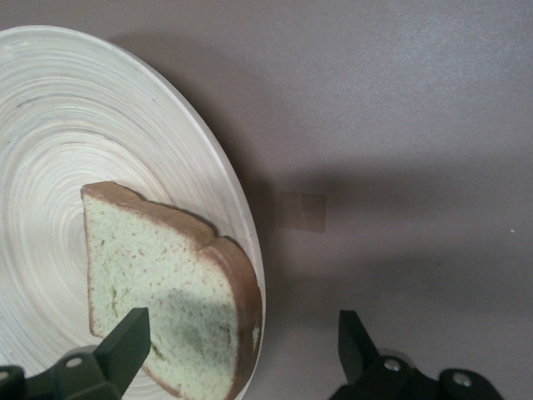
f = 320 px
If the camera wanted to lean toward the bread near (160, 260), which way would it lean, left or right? Left
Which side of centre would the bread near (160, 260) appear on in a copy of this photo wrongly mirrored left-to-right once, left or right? Right
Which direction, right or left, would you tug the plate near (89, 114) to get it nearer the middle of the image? Right
